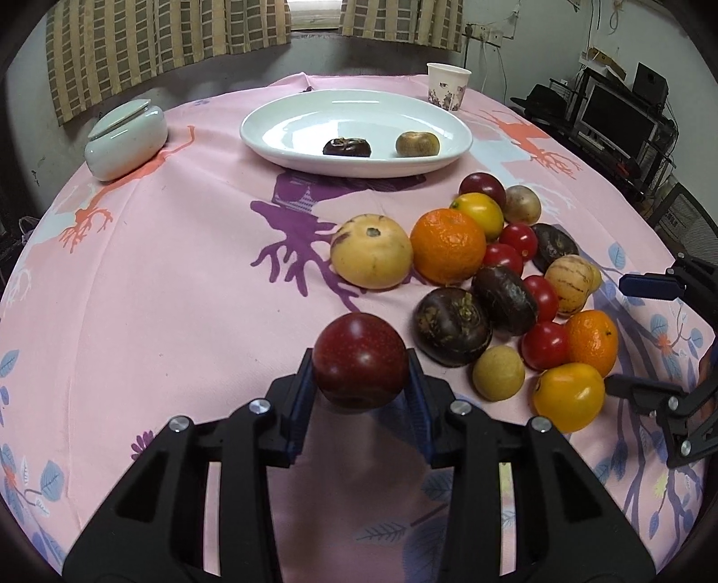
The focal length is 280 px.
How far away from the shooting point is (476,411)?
73 millimetres

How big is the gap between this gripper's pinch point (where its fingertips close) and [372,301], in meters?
0.035

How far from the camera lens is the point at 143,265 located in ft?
0.522

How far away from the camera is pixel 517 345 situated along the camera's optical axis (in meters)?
0.140

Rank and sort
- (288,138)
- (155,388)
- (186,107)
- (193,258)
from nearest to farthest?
(155,388), (193,258), (288,138), (186,107)

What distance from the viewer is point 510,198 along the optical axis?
0.201 meters

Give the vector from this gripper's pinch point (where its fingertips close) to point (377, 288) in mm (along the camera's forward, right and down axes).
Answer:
(20, 10, -33)

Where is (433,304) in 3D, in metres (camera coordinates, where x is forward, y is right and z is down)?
(0.132, 0.037, 0.010)

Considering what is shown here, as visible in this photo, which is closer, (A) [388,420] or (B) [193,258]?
(A) [388,420]

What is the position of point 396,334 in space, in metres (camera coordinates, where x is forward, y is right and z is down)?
(0.104, 0.014, 0.019)

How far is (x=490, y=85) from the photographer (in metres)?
0.936

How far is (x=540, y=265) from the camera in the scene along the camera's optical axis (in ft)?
0.580

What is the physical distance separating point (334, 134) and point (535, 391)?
0.312m

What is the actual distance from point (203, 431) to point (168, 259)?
5.71 inches

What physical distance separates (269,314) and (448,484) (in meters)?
0.127

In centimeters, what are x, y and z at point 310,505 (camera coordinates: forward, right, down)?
(9.0, -2.1, 9.5)

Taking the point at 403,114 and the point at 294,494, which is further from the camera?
the point at 403,114

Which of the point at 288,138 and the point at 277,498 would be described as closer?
the point at 277,498

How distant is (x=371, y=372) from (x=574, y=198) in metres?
0.329

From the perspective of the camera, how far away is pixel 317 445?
10.7 cm

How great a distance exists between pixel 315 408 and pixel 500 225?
0.165m

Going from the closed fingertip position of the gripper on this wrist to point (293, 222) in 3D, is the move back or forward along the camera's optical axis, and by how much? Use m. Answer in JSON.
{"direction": "forward", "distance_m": 0.048}

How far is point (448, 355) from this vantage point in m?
0.123

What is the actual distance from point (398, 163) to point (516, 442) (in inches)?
7.49

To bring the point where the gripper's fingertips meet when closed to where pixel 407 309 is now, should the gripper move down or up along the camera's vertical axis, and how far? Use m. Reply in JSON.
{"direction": "up", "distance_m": 0.021}

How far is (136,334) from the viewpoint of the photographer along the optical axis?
0.420 feet

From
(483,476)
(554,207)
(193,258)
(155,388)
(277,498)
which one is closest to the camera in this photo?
(483,476)
